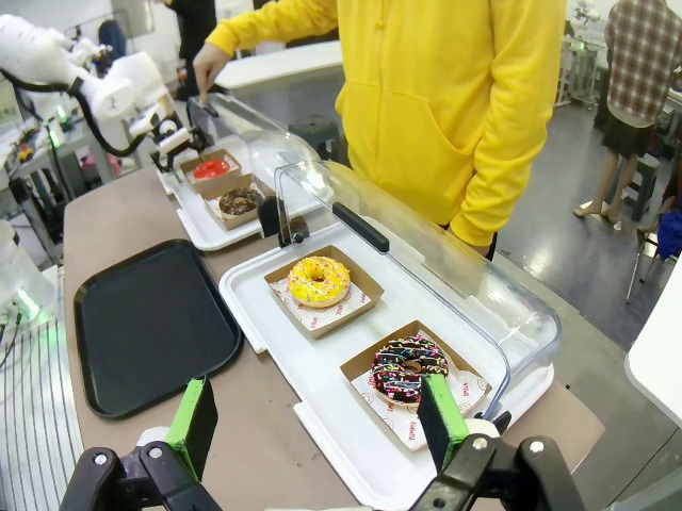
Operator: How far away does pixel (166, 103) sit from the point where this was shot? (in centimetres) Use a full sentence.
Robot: From the viewpoint of this photo, pixel (166, 103) is 77.1 centimetres away.
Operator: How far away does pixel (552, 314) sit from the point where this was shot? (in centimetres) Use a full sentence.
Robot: From the viewpoint of this photo, pixel (552, 314) is 35.6 centimetres away.
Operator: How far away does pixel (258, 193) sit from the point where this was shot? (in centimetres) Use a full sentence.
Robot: From the viewpoint of this photo, pixel (258, 193) is 80.5 centimetres away.
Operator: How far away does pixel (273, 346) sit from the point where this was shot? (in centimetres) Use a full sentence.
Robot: From the viewpoint of this photo, pixel (273, 346) is 53.1 centimetres away.
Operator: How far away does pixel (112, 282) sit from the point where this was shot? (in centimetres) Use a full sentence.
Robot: From the viewpoint of this photo, pixel (112, 282) is 66.1 centimetres away.
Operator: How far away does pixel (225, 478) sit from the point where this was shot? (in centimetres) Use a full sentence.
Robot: From the viewpoint of this photo, pixel (225, 478) is 39.1 centimetres away.
